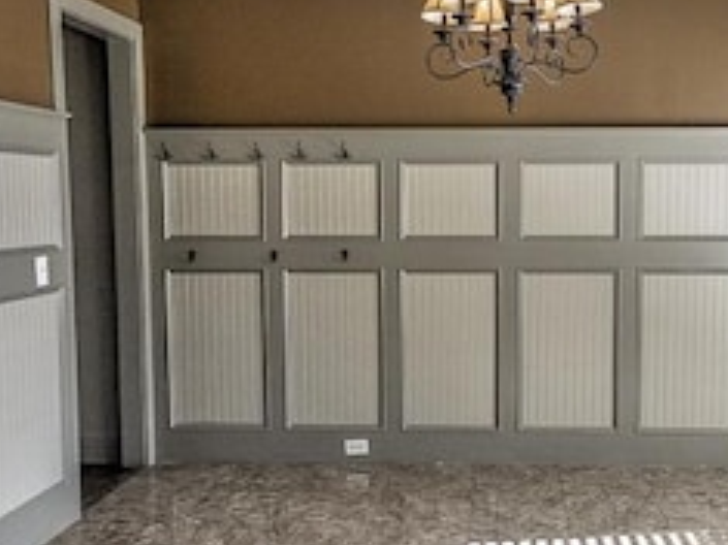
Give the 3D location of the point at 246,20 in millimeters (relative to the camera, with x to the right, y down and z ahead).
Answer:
(-655, -1471, 5283)

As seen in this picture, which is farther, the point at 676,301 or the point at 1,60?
the point at 676,301

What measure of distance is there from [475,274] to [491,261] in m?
0.11

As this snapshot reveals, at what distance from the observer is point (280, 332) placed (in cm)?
530

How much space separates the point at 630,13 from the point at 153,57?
2.78 metres

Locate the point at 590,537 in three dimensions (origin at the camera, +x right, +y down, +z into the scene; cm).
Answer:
(105, 122, 402)

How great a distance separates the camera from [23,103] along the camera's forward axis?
4.07 m

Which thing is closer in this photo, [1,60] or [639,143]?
[1,60]

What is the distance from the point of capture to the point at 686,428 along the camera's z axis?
194 inches

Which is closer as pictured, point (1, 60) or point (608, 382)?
point (1, 60)

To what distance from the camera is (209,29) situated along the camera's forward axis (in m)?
5.32

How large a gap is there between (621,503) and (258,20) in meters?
3.37

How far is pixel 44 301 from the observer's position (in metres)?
4.21

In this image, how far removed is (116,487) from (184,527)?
83 centimetres

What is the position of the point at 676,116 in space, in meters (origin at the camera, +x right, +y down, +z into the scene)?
(1.80, -0.89, 4.90)

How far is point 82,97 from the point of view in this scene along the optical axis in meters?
5.34

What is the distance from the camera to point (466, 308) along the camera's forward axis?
513 centimetres

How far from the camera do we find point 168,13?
17.5ft

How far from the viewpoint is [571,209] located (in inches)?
196

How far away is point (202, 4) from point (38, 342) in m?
2.25

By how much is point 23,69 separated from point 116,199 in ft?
4.35
